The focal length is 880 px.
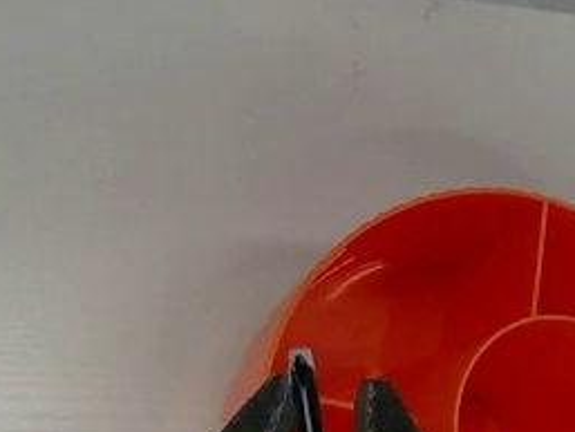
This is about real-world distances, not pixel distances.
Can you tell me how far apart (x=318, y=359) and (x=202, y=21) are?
141mm

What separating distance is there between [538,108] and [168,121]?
0.525 feet

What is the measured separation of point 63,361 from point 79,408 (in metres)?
0.017

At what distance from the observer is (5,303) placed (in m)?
0.303

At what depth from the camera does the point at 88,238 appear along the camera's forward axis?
317mm

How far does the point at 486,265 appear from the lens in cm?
29.6

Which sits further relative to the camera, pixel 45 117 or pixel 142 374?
pixel 45 117

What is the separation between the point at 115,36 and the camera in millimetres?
344

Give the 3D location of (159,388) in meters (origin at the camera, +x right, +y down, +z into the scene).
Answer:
(-0.044, 0.060, 0.306)

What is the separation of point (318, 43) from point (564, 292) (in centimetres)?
15.0

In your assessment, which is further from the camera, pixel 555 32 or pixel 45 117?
pixel 555 32

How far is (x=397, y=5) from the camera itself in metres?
0.380

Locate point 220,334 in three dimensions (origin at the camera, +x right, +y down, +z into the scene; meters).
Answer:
(-0.024, 0.043, 0.317)

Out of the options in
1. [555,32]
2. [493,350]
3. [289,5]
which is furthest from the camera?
[555,32]

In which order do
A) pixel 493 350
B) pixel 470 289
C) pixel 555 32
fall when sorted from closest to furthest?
pixel 493 350 → pixel 470 289 → pixel 555 32

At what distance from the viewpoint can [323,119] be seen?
35.4 cm

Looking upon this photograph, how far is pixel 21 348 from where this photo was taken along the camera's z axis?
0.300 metres

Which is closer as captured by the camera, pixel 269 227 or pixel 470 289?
pixel 470 289

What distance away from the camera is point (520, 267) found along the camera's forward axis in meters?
0.265

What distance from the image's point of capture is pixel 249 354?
1.038 feet

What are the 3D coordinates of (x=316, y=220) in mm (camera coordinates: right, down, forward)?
(12, 2, 340)

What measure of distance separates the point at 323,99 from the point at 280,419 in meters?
0.247

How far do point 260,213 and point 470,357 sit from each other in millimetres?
139
